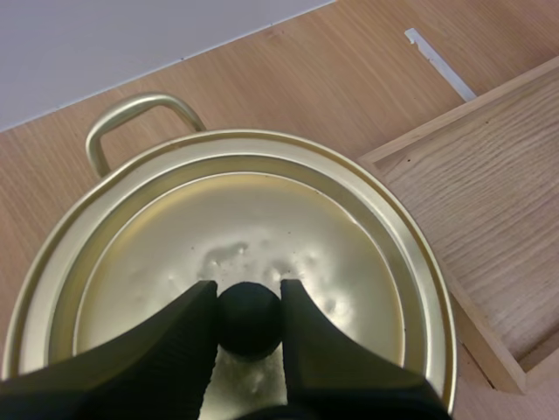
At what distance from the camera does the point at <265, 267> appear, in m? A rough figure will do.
Around 0.14m.
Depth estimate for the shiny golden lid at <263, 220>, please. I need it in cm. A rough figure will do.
Around 15cm.
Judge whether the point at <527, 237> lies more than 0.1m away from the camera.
Yes.
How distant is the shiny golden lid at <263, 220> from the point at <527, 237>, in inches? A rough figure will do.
Around 7in.
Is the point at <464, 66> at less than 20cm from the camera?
No.
